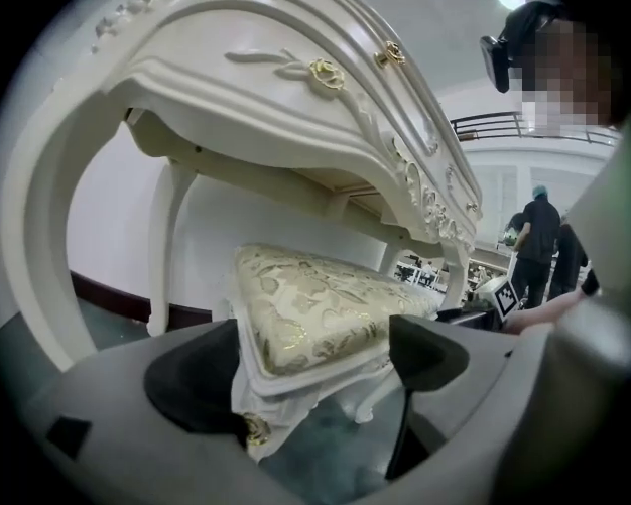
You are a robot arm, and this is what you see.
The depth at the spot at 258,190 is 16.4 in.
Looking through the camera, the spot at 187,221 is about 14.8 in away.
The range from the camera to the spot at 220,166 is 13.4 in.
A string stretched from the spot at 220,166 to the spot at 348,148 would measure 15.6 in.
From the lens, the spot at 348,148 is about 4.2 in away.
